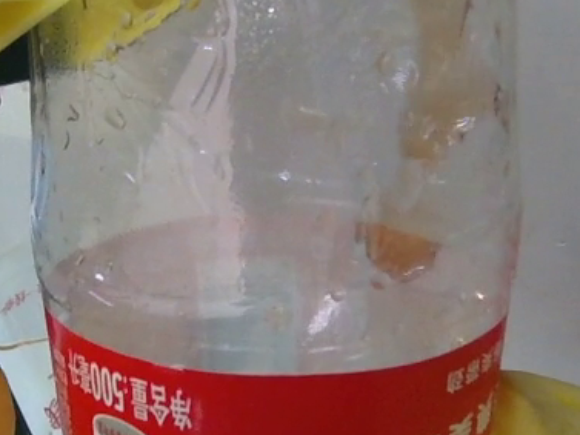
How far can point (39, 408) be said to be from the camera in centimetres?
29.5

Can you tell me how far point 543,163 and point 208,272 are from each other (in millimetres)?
179

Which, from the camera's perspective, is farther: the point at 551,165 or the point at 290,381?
the point at 551,165

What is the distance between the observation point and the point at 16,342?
303 millimetres

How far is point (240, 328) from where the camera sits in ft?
0.225

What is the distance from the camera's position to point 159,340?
70mm

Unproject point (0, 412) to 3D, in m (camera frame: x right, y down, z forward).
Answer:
(-0.043, 0.029, 0.088)

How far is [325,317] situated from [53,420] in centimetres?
26.7

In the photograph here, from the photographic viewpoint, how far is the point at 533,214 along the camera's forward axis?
0.221 m

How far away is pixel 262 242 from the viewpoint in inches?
2.79

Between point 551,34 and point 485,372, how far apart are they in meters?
0.172

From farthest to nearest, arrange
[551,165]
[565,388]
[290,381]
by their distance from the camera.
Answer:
1. [551,165]
2. [565,388]
3. [290,381]

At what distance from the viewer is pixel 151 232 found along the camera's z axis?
7.3 cm

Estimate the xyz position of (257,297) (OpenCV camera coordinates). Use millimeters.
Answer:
(-4, 9, 70)

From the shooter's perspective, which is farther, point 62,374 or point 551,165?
point 551,165

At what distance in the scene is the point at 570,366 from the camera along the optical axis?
0.216 metres

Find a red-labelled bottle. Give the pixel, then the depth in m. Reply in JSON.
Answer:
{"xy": [273, 431], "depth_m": 0.069}
